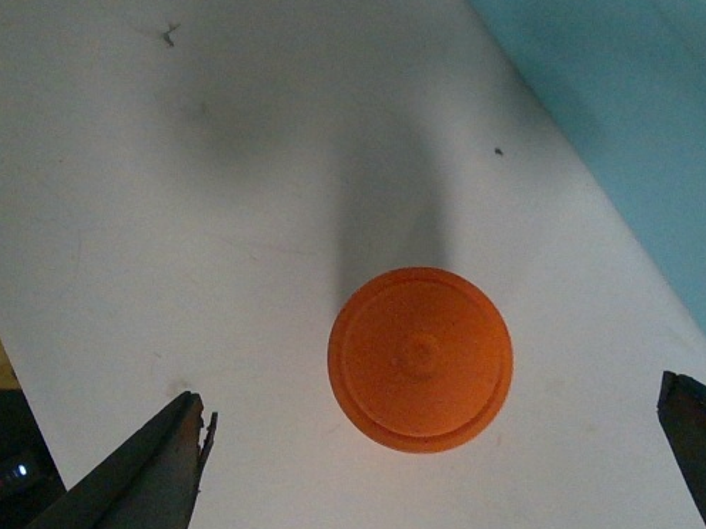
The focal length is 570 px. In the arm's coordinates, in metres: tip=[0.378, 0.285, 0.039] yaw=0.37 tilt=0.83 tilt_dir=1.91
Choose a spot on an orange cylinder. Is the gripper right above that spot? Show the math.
Orange cylinder: at (420, 359)
Where the gripper would land: (391, 408)
Gap right in the picture: about 0.007 m
Gap up in the picture: about 0.011 m
Picture right, in the arm's axes = (cos(yaw), sin(yaw)) = (cos(0.37), sin(0.37)) = (0.932, 0.362)
Picture up, in the arm's axes = (-sin(yaw), cos(yaw)) = (-0.362, 0.932)
Move = gap right * picture right + gap up * picture up = 0.007 * (0.932, 0.362) + 0.011 * (-0.362, 0.932) = (0.003, 0.013) m
Goal = tip + move = (0.378, 0.285) + (0.003, 0.013) = (0.381, 0.298) m
Distance to move = sqrt(0.003^2 + 0.013^2) = 0.013 m
Lined up (within 0.02 m)? 0.013 < 0.02, so yes
